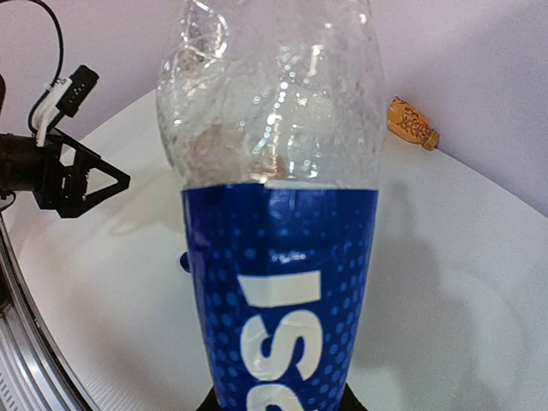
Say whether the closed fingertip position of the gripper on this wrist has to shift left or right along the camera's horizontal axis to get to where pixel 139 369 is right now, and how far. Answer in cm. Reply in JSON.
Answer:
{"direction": "left", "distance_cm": 17.3}

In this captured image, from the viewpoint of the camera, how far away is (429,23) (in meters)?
0.380

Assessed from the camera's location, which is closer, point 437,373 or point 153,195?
point 437,373

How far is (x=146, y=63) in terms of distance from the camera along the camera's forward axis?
69.1 centimetres

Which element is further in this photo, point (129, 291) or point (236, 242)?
point (129, 291)

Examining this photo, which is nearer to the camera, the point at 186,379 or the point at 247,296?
the point at 247,296

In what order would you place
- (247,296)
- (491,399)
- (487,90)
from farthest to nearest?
(487,90) → (491,399) → (247,296)

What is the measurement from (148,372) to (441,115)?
0.639 metres

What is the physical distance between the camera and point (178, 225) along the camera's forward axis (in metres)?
0.431

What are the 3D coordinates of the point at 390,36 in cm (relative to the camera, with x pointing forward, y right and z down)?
(44.4, 21.1, -30.7)

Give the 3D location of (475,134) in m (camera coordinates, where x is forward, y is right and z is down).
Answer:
(0.454, 0.381, -0.132)

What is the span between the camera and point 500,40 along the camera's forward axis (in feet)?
1.032

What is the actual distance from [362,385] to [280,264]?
33.2 centimetres

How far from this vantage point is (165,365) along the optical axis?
30.8 centimetres

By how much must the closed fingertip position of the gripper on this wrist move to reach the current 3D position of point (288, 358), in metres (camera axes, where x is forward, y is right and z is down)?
(-0.044, 0.001, -0.024)

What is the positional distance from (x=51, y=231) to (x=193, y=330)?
339mm

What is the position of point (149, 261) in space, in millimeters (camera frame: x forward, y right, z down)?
(395, -184, 83)

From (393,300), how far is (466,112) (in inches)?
14.40

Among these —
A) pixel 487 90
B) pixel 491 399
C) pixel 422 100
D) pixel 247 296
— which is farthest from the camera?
pixel 422 100

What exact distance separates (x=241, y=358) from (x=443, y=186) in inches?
20.44

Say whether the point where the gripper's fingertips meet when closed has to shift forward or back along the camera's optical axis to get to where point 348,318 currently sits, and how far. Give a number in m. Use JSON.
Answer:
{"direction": "back", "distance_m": 0.039}

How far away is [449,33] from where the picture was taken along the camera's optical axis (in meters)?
0.368

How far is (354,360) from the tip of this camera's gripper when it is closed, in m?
0.271

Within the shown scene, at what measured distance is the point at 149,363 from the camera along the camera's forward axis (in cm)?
30.7

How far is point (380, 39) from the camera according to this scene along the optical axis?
1.520ft

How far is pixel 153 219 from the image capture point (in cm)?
43.9

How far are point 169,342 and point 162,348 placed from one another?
0.014 metres
